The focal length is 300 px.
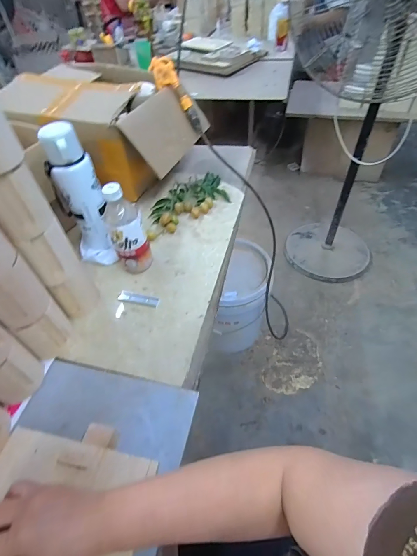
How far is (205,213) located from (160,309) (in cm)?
28.7

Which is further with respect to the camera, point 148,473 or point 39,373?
point 39,373

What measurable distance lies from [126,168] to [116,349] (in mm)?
431

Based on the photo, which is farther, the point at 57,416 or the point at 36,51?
the point at 36,51

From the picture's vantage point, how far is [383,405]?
1.054 meters

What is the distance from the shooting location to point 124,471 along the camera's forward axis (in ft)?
1.233

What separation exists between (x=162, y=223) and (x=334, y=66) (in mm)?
833

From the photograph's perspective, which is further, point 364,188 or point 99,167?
point 364,188

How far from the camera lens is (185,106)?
0.777 meters

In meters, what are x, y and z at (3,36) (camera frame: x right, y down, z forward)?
(-0.721, -0.851, 1.071)

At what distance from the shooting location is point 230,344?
1.294 meters

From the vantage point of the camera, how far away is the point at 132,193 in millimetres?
768

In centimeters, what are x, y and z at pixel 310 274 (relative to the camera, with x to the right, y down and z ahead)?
(50.1, -1.7, 149.6)

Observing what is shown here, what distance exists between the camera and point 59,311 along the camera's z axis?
0.518 m

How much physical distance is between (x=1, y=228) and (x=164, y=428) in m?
0.353

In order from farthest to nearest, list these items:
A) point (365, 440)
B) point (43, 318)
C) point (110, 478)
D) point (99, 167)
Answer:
point (365, 440)
point (99, 167)
point (43, 318)
point (110, 478)

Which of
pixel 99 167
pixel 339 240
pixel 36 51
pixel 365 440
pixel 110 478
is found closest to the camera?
pixel 110 478

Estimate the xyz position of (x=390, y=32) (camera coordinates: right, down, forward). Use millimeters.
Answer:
(518, -701, 869)

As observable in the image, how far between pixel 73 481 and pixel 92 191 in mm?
482

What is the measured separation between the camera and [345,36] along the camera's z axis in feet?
3.112

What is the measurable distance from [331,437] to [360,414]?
136 mm

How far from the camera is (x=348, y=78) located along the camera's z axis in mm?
1018

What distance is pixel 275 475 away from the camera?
0.270 meters
